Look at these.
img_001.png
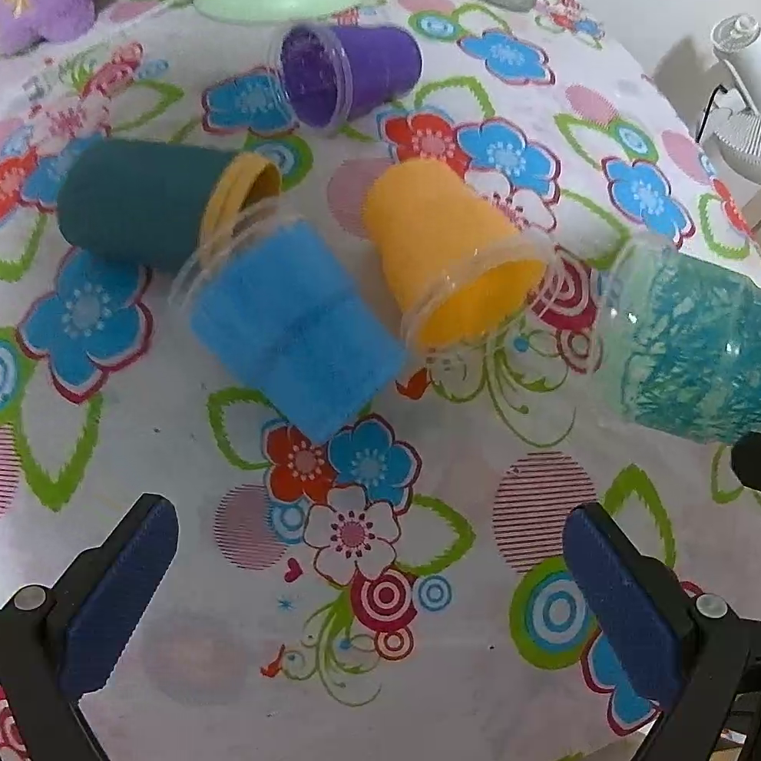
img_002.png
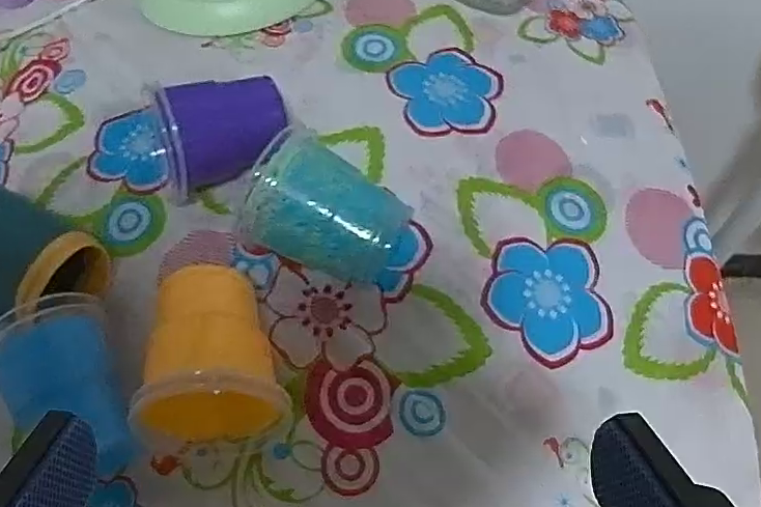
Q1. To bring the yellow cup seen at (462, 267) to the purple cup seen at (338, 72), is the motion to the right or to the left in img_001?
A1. left

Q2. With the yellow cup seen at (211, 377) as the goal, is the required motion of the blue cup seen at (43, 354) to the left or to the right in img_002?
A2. right

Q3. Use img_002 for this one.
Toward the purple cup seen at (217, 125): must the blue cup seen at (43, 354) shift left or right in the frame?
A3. right

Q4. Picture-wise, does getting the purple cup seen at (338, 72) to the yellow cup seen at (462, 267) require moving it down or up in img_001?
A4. down

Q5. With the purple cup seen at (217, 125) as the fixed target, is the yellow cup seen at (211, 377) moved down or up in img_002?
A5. up

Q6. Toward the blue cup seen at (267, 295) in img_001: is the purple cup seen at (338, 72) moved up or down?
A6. down

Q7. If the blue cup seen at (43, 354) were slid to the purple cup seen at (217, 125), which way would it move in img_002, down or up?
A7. up

